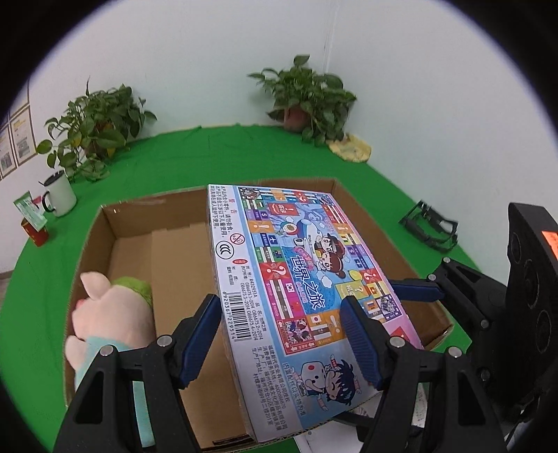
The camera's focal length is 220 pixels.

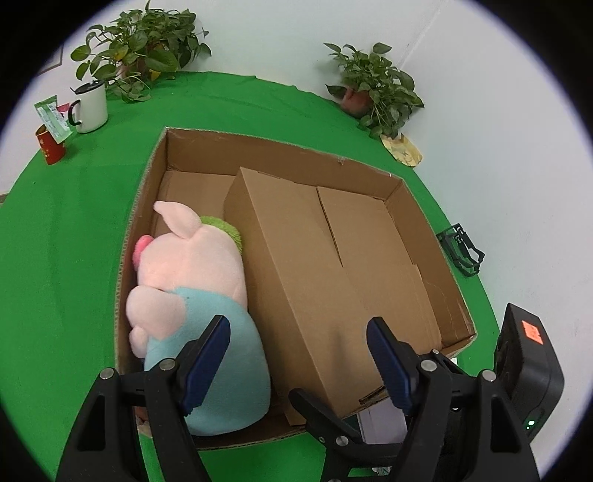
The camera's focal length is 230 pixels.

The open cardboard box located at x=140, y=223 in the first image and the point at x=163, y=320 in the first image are 9.0 inches apart.
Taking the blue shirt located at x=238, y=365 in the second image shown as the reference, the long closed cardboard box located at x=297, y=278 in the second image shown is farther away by 2.0 inches.
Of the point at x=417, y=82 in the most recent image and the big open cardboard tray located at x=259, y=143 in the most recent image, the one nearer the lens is the big open cardboard tray located at x=259, y=143 in the most recent image.
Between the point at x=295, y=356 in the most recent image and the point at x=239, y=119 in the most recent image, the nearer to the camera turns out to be the point at x=295, y=356 in the most recent image.
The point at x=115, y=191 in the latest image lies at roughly 9.7 inches from the camera.
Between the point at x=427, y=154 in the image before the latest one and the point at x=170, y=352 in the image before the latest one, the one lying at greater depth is the point at x=427, y=154 in the image before the latest one.
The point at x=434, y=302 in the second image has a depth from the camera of 13.8 inches.
